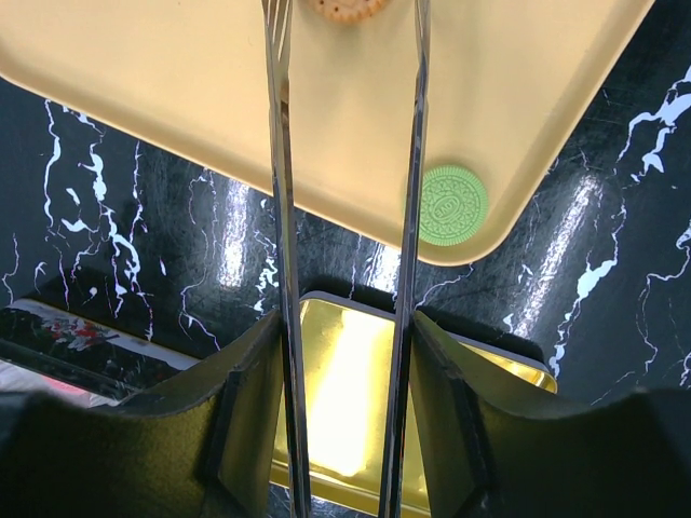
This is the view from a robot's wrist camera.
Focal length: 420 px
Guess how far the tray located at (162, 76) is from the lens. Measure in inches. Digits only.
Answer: 8.8
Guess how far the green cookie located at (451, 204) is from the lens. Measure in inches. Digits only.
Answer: 8.9
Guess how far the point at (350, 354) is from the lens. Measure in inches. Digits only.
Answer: 11.3
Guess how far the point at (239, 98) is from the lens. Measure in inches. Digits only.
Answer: 8.8
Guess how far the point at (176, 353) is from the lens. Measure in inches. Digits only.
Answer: 11.9
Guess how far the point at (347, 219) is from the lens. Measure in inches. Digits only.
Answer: 9.3
